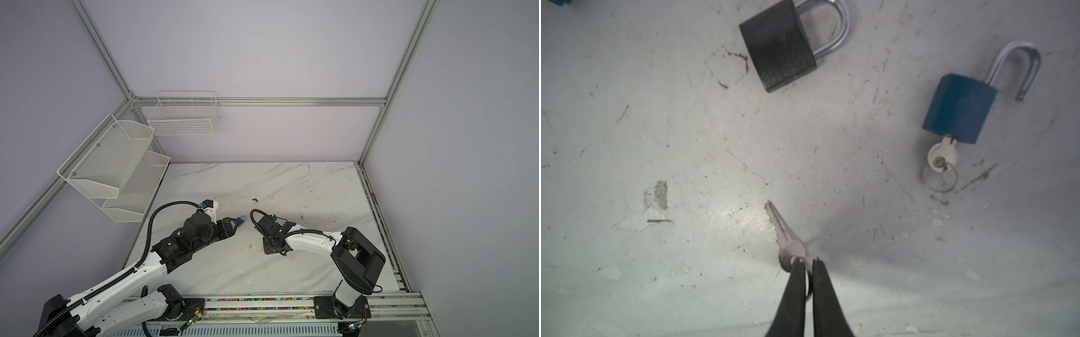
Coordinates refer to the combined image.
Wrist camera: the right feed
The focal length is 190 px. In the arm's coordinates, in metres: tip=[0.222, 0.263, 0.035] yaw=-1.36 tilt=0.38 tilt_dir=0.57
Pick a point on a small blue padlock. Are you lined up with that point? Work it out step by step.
Small blue padlock: pixel (958, 107)
Going straight down, the gripper lands at: (809, 249)
Gap right in the image ≈ 0.069 m
Gap up in the image ≈ 0.075 m
Image right, in the arm's axes = (cos(yaw), sin(yaw)) = (cos(-1.36), sin(-1.36)) = (0.209, -0.978)
Image up, in the arm's axes = (-sin(yaw), cos(yaw)) = (0.978, 0.209)
Move = gap right · image right + gap up · image up = 0.069 · (0.209, -0.978) + 0.075 · (0.978, 0.209) = (0.088, -0.052) m
Target = tip + move = (0.222, 0.263) + (0.088, -0.052) = (0.310, 0.211) m
Distance to move = √(0.088² + (-0.052)²) = 0.102 m
Lined up (within 0.02 m)? 0.102 ≥ 0.02, so no
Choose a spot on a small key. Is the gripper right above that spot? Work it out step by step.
Small key: pixel (784, 233)
Going straight down, the gripper lands at: (809, 249)
Gap right in the image ≈ -0.015 m
Gap up in the image ≈ 0.009 m
Image right, in the arm's axes = (cos(yaw), sin(yaw)) = (cos(-1.36), sin(-1.36)) = (0.209, -0.978)
Image up, in the arm's axes = (-sin(yaw), cos(yaw)) = (0.978, 0.209)
Move = gap right · image right + gap up · image up = -0.015 · (0.209, -0.978) + 0.009 · (0.978, 0.209) = (0.006, 0.017) m
Target = tip + move = (0.222, 0.263) + (0.006, 0.017) = (0.228, 0.280) m
Distance to move = √(0.006² + 0.017²) = 0.018 m
Lined up (within 0.02 m)? 0.018 < 0.02, so yes
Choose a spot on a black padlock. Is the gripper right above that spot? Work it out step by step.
Black padlock: pixel (778, 47)
Going straight down, the gripper lands at: (809, 249)
Gap right in the image ≈ -0.014 m
Gap up in the image ≈ 0.102 m
Image right, in the arm's axes = (cos(yaw), sin(yaw)) = (cos(-1.36), sin(-1.36)) = (0.209, -0.978)
Image up, in the arm's axes = (-sin(yaw), cos(yaw)) = (0.978, 0.209)
Move = gap right · image right + gap up · image up = -0.014 · (0.209, -0.978) + 0.102 · (0.978, 0.209) = (0.097, 0.035) m
Target = tip + move = (0.222, 0.263) + (0.097, 0.035) = (0.319, 0.298) m
Distance to move = √(0.097² + 0.035²) = 0.103 m
Lined up (within 0.02 m)? 0.103 ≥ 0.02, so no
